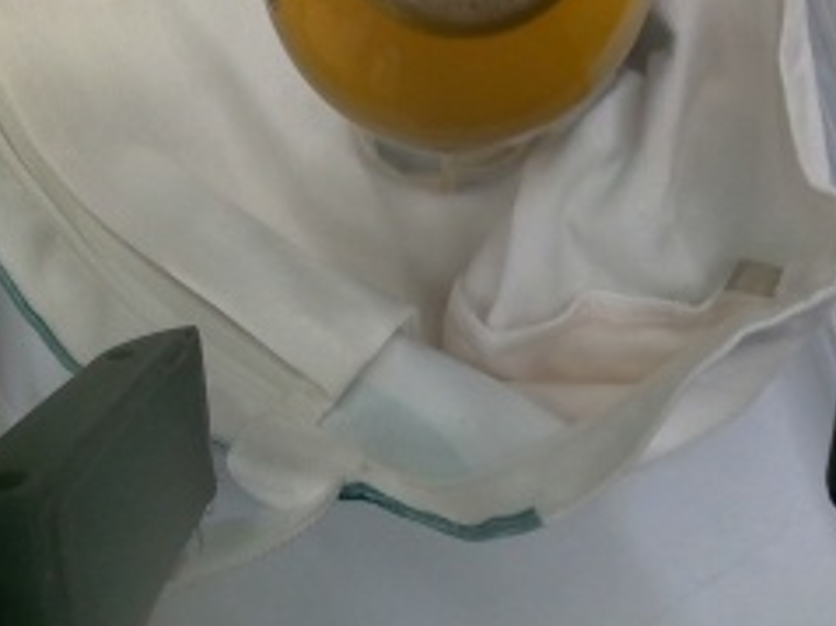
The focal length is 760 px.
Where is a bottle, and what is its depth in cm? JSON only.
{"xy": [459, 5], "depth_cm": 9.8}
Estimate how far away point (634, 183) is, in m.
0.18
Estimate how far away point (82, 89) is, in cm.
21.1
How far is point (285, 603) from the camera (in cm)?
25.5
